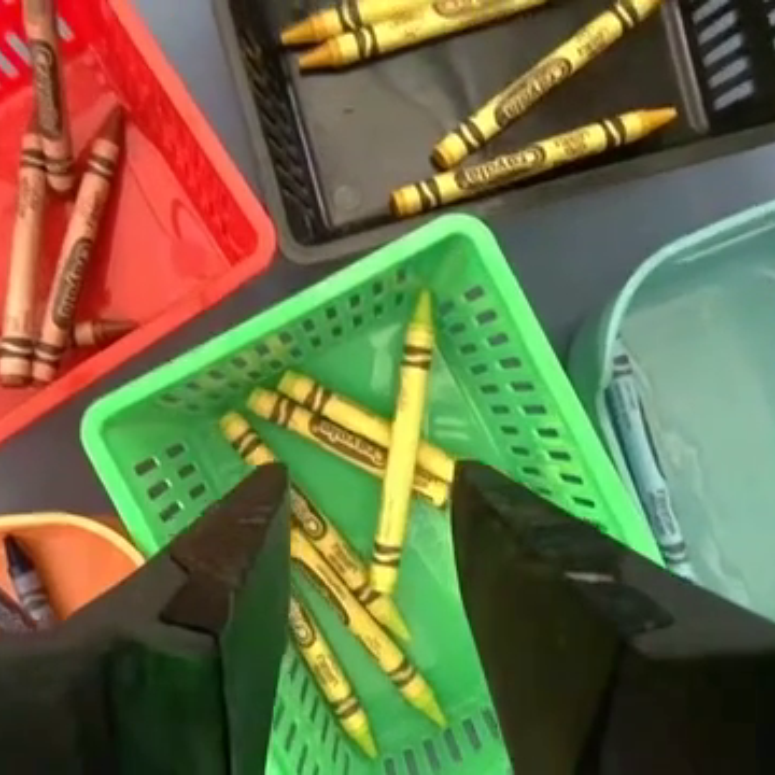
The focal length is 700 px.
Query: Which side of the frame, right or left, holds the yellow crayon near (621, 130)?
Result: Right
Query: Does the left side of the frame lie nearer to the yellow crayon than the right side does?
Result: No
